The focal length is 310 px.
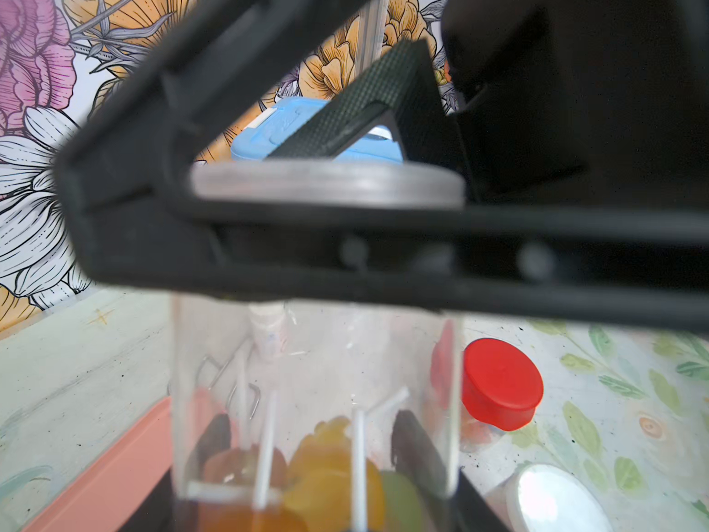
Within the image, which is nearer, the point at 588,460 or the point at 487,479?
the point at 487,479

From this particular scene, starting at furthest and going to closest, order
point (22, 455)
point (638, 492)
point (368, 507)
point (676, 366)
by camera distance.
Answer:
point (676, 366) > point (638, 492) > point (22, 455) > point (368, 507)

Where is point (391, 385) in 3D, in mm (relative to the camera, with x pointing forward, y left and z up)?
(66, -7, -23)

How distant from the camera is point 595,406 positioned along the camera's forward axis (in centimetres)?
40.3

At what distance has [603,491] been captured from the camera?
0.340 m

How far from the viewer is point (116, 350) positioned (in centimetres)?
36.6

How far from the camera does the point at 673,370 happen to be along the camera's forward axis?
45.6cm

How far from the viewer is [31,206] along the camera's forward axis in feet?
1.143

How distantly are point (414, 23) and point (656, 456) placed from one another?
70.9 cm

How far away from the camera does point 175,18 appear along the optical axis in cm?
38.8

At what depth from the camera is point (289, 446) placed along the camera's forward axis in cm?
5.0

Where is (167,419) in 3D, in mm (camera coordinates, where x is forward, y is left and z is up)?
(316, 205, -157)

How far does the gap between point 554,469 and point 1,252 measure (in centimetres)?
61.7

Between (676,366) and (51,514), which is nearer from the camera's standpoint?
(51,514)

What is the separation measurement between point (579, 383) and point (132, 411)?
0.533 meters

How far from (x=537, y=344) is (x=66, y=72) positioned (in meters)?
0.685

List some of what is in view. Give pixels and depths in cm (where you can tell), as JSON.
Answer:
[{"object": "clear jar", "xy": [312, 372]}, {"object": "flat grey printed lid", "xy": [327, 183]}, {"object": "candies", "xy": [332, 473], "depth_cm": 6.2}]

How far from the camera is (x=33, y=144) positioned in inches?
12.81
